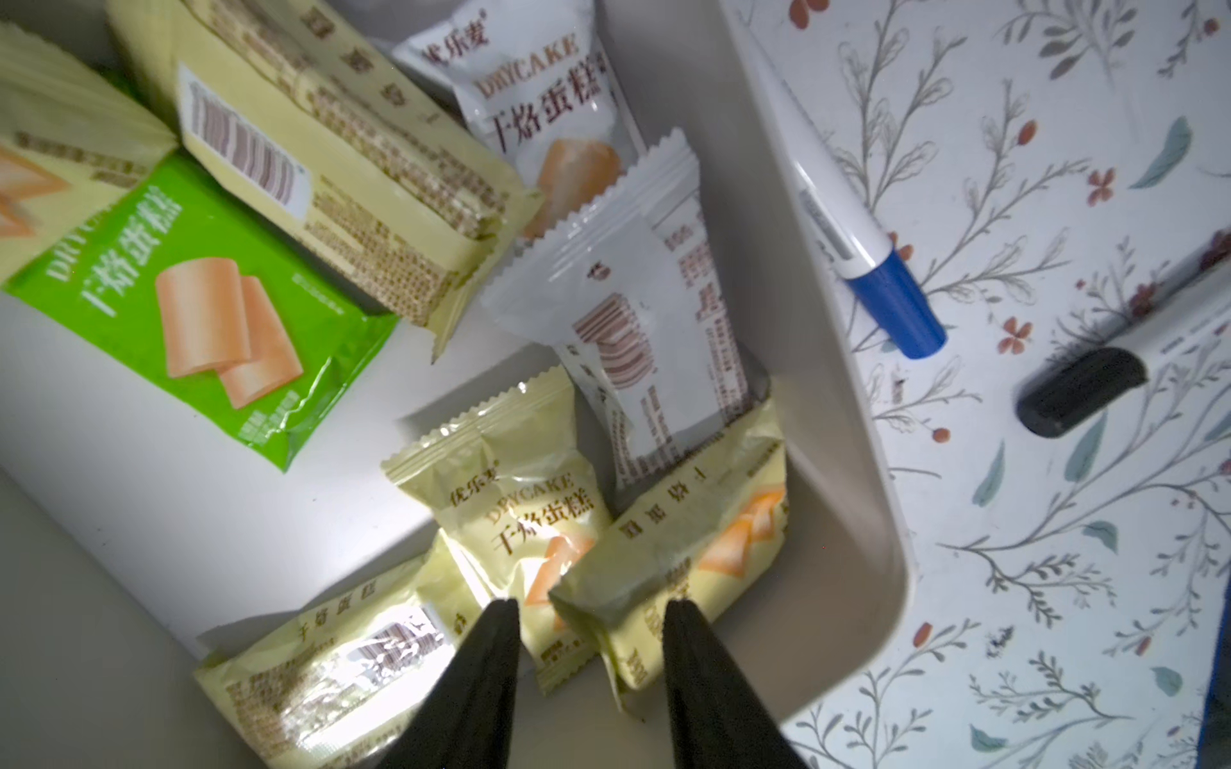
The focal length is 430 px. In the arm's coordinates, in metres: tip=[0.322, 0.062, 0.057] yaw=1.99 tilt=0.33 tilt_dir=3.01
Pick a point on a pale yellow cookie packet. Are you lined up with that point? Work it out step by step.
Pale yellow cookie packet: pixel (699, 535)
Where the gripper would land: (595, 602)
Gap right in the picture ≈ 0.026 m
Gap up in the picture ≈ 0.012 m
Picture right, in the arm's axes = (cos(yaw), sin(yaw)) = (cos(1.99), sin(1.99)) = (-0.407, 0.913)
Picture up, in the arm's axes = (-sin(yaw), cos(yaw)) = (-0.913, -0.407)
Move = gap right × picture right + gap up × picture up = 0.026 × (-0.407, 0.913) + 0.012 × (-0.913, -0.407) = (-0.022, 0.019) m
Target = tip + move = (0.322, 0.062) + (-0.022, 0.019) = (0.300, 0.081) m
Length of the move = √((-0.022)² + 0.019²) = 0.029 m
Lined up (within 0.02 m)? 0.029 ≥ 0.02, so no
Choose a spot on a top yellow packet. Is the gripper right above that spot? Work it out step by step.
Top yellow packet: pixel (305, 121)
Where the gripper would land: (595, 602)
Gap right in the picture ≈ -0.053 m
Gap up in the picture ≈ 0.095 m
Picture right, in the arm's axes = (cos(yaw), sin(yaw)) = (cos(1.99), sin(1.99)) = (-0.407, 0.913)
Picture up, in the arm's axes = (-sin(yaw), cos(yaw)) = (-0.913, -0.407)
Move = gap right × picture right + gap up × picture up = -0.053 × (-0.407, 0.913) + 0.095 × (-0.913, -0.407) = (-0.065, -0.087) m
Target = tip + move = (0.322, 0.062) + (-0.065, -0.087) = (0.257, -0.025) m
Length of the move = √((-0.065)² + (-0.087)²) = 0.109 m
Lined up (within 0.02 m)? 0.109 ≥ 0.02, so no
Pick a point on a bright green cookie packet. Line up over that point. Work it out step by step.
Bright green cookie packet: pixel (173, 281)
Where the gripper would land: (595, 602)
Gap right in the picture ≈ -0.091 m
Gap up in the picture ≈ 0.068 m
Picture right, in the arm's axes = (cos(yaw), sin(yaw)) = (cos(1.99), sin(1.99)) = (-0.407, 0.913)
Picture up, in the arm's axes = (-sin(yaw), cos(yaw)) = (-0.913, -0.407)
Move = gap right × picture right + gap up × picture up = -0.091 × (-0.407, 0.913) + 0.068 × (-0.913, -0.407) = (-0.025, -0.111) m
Target = tip + move = (0.322, 0.062) + (-0.025, -0.111) = (0.297, -0.049) m
Length of the move = √((-0.025)² + (-0.111)²) = 0.114 m
Already lined up (within 0.02 m)? 0.114 ≥ 0.02, so no
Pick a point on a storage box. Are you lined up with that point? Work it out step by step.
Storage box: pixel (224, 540)
Where the gripper would land: (595, 602)
Gap right in the picture ≈ -0.100 m
Gap up in the picture ≈ 0.001 m
Picture right, in the arm's axes = (cos(yaw), sin(yaw)) = (cos(1.99), sin(1.99)) = (-0.407, 0.913)
Picture up, in the arm's axes = (-sin(yaw), cos(yaw)) = (-0.913, -0.407)
Move = gap right × picture right + gap up × picture up = -0.100 × (-0.407, 0.913) + 0.001 × (-0.913, -0.407) = (0.040, -0.092) m
Target = tip + move = (0.322, 0.062) + (0.040, -0.092) = (0.362, -0.030) m
Length of the move = √(0.040² + (-0.092)²) = 0.100 m
Lined up (within 0.02 m)? 0.100 ≥ 0.02, so no
